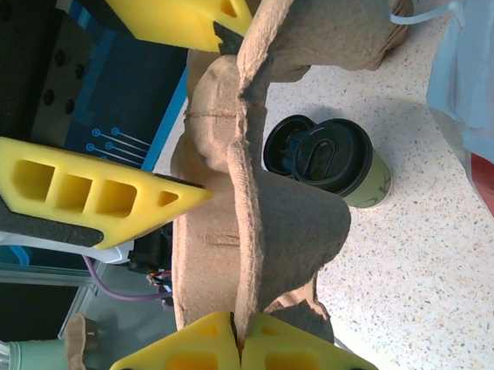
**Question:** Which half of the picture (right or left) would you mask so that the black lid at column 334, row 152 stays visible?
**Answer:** left

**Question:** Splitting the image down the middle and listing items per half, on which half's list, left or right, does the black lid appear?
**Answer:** right

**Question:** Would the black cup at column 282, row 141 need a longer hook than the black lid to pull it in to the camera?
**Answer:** yes

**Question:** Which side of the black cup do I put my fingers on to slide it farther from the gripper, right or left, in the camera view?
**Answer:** left

